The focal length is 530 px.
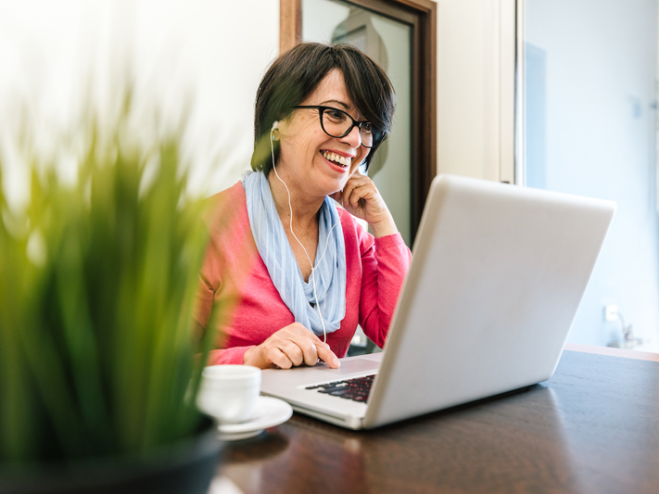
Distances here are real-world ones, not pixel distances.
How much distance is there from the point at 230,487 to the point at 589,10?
2913 mm

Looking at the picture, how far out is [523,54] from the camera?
2717 millimetres

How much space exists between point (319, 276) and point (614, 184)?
6.00 ft

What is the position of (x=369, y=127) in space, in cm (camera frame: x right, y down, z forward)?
(11, -33, 144)

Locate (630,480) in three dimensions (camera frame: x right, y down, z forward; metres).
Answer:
(0.25, 0.20, 0.45)

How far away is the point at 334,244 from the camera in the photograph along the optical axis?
56.0 inches

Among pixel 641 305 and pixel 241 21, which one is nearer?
pixel 241 21

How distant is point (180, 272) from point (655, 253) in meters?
2.68

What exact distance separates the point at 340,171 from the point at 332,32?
1.31 metres

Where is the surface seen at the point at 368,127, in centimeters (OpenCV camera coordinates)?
(11, -33, 144)

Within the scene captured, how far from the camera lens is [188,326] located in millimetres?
239

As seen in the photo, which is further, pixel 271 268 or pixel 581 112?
pixel 581 112

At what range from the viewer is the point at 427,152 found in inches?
114

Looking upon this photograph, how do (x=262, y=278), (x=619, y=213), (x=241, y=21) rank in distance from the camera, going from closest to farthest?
(x=262, y=278) → (x=241, y=21) → (x=619, y=213)

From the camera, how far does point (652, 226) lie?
2.42m

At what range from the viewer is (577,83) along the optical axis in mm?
2608

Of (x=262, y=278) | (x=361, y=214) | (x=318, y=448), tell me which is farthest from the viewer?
(x=361, y=214)

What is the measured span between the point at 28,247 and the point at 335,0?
8.16ft

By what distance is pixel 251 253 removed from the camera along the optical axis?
0.26 metres

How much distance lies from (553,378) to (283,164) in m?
0.87

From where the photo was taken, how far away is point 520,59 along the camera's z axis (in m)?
2.71

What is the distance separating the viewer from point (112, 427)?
219 millimetres

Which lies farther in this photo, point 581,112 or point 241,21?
point 581,112
